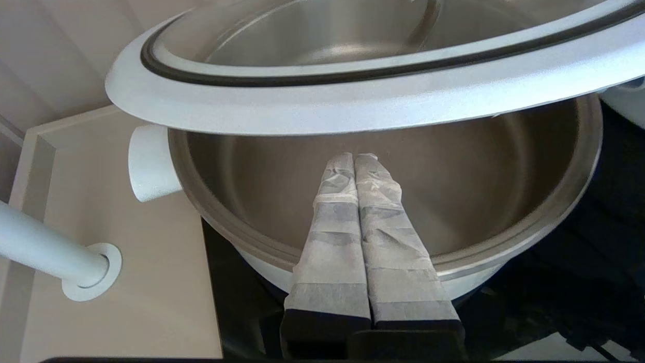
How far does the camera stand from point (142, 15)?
394mm

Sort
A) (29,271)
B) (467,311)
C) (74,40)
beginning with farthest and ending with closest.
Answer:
(74,40)
(29,271)
(467,311)

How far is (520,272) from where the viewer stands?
288 millimetres

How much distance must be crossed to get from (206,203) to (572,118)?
0.266 metres

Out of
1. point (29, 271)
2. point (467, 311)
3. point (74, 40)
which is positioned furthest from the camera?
point (74, 40)

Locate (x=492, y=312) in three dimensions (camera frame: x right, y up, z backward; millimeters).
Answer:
(140, -109, -273)

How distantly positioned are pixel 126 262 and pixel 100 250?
0.118 ft

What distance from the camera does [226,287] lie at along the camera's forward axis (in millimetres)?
301

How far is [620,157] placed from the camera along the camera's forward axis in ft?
1.119

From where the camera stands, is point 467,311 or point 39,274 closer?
point 467,311

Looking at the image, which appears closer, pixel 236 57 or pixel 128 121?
pixel 236 57

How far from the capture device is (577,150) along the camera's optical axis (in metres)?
0.220

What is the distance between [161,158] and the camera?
269 mm

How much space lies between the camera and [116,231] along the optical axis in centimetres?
34.9

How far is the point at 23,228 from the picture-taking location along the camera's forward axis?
25.3 centimetres

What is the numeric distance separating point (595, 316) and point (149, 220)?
1.366ft

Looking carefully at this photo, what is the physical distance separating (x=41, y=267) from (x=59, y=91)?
268 millimetres

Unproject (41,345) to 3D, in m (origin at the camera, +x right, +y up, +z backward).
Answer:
(-0.240, -0.140, -0.283)

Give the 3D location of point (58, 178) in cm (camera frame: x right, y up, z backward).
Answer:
(-32.3, 0.4, -40.8)

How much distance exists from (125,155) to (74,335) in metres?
0.211

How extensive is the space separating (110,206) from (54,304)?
0.108 meters

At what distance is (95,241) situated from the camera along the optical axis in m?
0.347

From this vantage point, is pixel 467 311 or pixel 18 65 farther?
pixel 18 65
